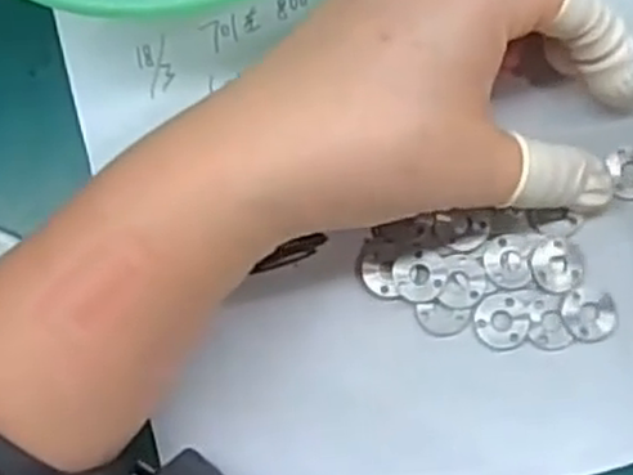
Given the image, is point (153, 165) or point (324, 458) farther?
point (324, 458)

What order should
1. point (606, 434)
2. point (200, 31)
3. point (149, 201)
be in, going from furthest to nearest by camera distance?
point (200, 31), point (606, 434), point (149, 201)

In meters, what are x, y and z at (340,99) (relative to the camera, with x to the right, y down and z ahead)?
(0.006, -0.034, 0.229)

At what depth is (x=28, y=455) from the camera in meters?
0.23

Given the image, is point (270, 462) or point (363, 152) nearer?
point (363, 152)

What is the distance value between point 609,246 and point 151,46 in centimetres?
16.2

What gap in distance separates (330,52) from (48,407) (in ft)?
0.36

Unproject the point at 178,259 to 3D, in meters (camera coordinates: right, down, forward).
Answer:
(-0.034, 0.005, 0.232)

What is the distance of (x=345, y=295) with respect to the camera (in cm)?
29.6

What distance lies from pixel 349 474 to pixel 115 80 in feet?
0.48

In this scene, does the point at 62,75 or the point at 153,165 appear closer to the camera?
the point at 153,165

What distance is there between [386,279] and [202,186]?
0.282ft

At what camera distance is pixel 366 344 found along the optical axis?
0.29 m

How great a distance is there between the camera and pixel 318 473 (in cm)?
29.1

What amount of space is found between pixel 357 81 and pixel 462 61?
0.03m

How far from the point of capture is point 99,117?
1.023 ft

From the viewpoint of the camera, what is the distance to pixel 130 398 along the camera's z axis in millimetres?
256

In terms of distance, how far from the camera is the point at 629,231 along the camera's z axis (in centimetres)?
29.1

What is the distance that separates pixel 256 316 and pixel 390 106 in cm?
9.1

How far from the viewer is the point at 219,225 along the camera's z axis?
22.8 centimetres

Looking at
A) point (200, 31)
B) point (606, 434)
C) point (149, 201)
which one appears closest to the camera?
point (149, 201)

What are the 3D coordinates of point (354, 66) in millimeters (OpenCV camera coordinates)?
(9, -42, 232)

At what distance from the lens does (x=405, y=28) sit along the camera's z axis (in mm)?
233
